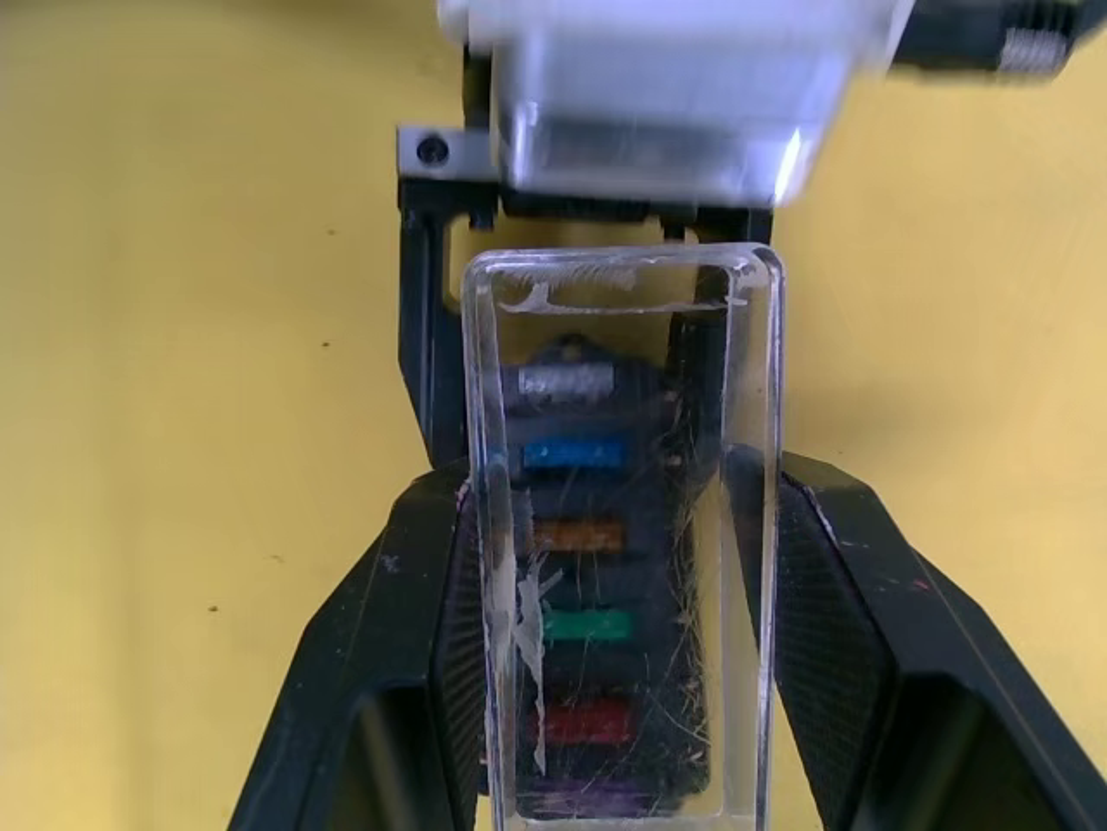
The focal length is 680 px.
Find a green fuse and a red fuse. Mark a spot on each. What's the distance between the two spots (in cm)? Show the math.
Green fuse: at (559, 624), depth ≈ 9.8 cm
Red fuse: at (601, 722), depth ≈ 9.7 cm
Difference across the image ≈ 1.5 cm
Depth difference = 9.8 − 9.7 = 0.1 cm
Straight-line distance = √(difference across the image² + depth difference²) = √(1.5² + 0.1²) = 1.5 cm
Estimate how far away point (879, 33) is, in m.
0.076
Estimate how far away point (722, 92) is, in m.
0.078
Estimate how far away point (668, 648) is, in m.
0.097
